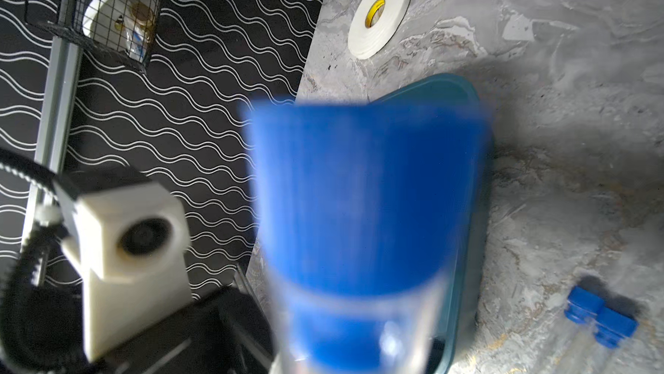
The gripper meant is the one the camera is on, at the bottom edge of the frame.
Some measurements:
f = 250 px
the blue cap at x=617, y=326 range from camera = 14 cm.
left or right from the gripper to the blue cap at x=617, y=326 = Right.
